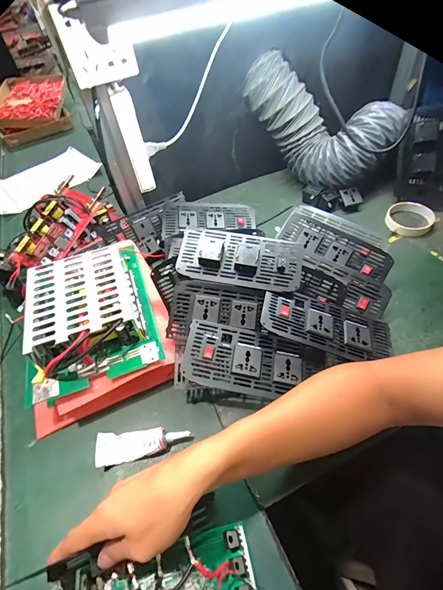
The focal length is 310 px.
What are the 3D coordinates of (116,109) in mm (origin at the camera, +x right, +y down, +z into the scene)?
(-169, -298, 503)

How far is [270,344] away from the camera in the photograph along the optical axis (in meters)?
0.44

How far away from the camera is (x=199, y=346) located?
0.42 metres

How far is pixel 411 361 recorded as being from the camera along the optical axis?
13.28 inches

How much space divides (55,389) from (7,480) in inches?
4.91

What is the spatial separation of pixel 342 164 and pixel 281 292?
0.33 meters

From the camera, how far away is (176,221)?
62.6 cm

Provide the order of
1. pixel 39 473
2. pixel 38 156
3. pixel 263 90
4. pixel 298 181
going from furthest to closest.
pixel 38 156 → pixel 298 181 → pixel 263 90 → pixel 39 473

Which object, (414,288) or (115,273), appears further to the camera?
(414,288)

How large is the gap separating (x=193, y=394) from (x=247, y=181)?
1.712 ft

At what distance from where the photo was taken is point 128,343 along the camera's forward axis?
0.44 metres

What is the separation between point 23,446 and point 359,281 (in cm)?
54.4

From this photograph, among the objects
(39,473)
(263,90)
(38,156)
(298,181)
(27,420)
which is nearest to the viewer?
(39,473)

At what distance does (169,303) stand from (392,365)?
0.30m

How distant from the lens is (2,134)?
1.04 m

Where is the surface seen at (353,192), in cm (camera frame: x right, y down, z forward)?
(27.4, -21.2, 64.8)

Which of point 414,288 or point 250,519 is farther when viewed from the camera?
point 414,288

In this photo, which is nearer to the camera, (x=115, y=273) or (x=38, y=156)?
(x=115, y=273)

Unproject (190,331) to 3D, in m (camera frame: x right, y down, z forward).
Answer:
(-0.044, 0.051, 0.438)

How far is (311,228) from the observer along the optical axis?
1.822ft

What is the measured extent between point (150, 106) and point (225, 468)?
0.60 meters

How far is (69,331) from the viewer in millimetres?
401

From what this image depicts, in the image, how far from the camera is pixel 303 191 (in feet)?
2.20
